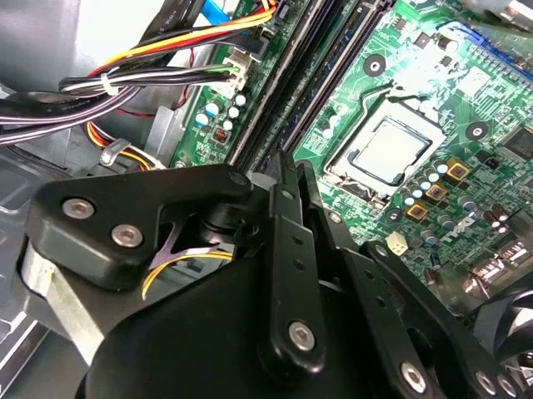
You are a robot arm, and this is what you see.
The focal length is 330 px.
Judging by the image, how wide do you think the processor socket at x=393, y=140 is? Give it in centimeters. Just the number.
6.6
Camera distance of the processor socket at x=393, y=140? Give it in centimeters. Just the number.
19.9
